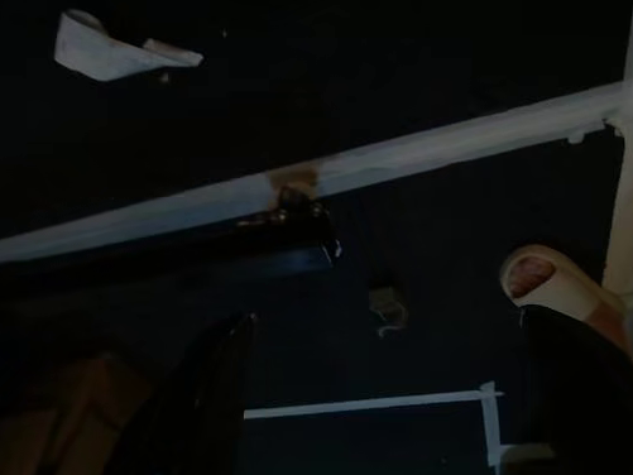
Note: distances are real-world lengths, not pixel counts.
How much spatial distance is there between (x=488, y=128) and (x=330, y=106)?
0.167m

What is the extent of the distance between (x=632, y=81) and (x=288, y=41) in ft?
1.117

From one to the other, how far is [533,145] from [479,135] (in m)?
0.067

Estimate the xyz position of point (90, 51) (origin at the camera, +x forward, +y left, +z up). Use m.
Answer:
(0.470, 0.200, 0.165)

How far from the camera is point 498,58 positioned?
1.548 ft

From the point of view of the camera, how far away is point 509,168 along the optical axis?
22.42 inches

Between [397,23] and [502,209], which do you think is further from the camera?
[502,209]

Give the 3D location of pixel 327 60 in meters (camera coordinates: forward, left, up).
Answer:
(0.474, -0.011, 0.163)

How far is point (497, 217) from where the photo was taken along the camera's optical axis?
2.059 ft

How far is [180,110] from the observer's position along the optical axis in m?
0.519

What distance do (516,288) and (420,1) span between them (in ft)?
1.329

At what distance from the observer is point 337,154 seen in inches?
21.75

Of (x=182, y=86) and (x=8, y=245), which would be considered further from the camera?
(x=8, y=245)

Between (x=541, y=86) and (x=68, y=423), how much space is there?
0.817 metres

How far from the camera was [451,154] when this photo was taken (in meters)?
0.553

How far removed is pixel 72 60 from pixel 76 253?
0.953 feet

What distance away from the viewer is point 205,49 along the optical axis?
471mm

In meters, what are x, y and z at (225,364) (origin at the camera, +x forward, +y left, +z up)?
(0.094, 0.017, -0.023)

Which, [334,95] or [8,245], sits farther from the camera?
[8,245]

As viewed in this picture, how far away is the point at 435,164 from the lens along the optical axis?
56.3 cm

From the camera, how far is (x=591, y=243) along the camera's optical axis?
66.9cm
